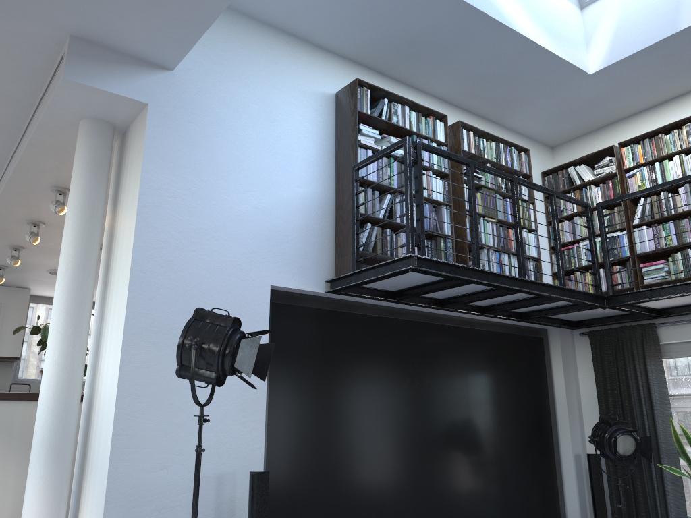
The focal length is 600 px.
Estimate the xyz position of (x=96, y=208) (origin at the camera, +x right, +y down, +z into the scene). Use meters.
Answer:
(-1.67, -0.18, 4.02)

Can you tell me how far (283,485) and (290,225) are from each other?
1.80m

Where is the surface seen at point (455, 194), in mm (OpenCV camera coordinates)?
(987, -362, 5347)

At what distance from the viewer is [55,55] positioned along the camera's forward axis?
397 cm

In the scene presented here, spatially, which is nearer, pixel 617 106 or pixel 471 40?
pixel 471 40

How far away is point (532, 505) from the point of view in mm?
5434

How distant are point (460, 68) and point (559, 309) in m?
2.35

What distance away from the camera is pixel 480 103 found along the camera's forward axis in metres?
5.94

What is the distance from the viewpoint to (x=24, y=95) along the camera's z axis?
14.6ft

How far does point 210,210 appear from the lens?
13.3 ft

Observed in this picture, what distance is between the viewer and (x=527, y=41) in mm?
4972

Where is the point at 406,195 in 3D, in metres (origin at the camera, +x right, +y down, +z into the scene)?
(0.40, -0.26, 3.93)

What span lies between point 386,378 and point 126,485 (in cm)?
213

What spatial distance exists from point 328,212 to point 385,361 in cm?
129

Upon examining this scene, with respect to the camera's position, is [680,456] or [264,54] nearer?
[264,54]

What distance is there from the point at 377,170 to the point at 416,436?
215 cm

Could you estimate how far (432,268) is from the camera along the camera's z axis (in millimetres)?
3892

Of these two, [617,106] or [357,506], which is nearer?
[357,506]

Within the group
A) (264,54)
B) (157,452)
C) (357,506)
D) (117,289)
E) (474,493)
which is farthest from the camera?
(474,493)

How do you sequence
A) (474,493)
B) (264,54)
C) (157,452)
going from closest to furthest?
(157,452) < (264,54) < (474,493)

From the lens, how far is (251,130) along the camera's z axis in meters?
4.42

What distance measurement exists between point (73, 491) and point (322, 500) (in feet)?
5.33

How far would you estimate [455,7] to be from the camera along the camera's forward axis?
457 centimetres
